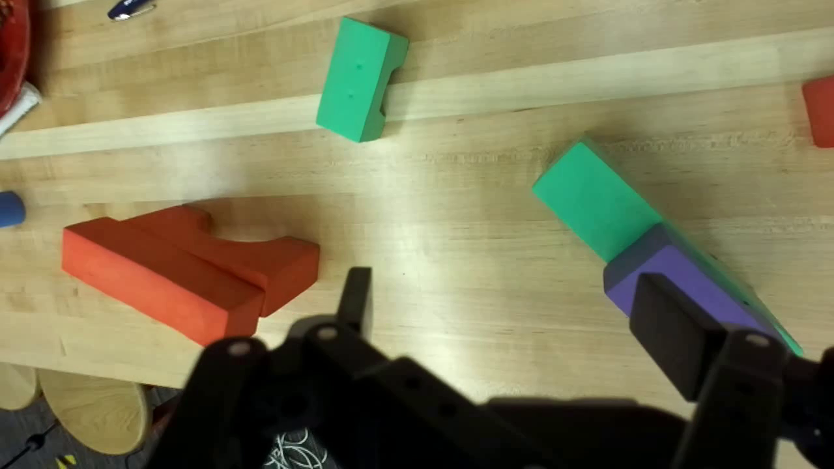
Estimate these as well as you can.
- In standard image coordinates, where y grows downward, which of the larger green arch block at (369, 51) or the purple block at (655, 256) has the smaller y value?
A) the larger green arch block
B) the purple block
- A) the larger green arch block
- Suppose the larger green arch block at (369, 51) gets towed away from the purple block at (655, 256). Which side of the larger green arch block at (369, 51) is at the front, left or right?
A) right
B) left
- B) left
- In a mirror-image copy of this picture, where would the purple block at (655, 256) be relative to the larger green arch block at (369, 51): left or right?
A) right
B) left
- B) left
- If you set aside whichever of the purple block at (655, 256) and the larger green arch block at (369, 51) is farther from the camera, is the larger green arch block at (369, 51) what remains?
A) no
B) yes
- A) no
- Under the rule 'ignore the purple block at (655, 256) unless it is the farther of it and the larger green arch block at (369, 51) from the lens', is the purple block at (655, 256) ignored?
A) yes
B) no
- A) yes
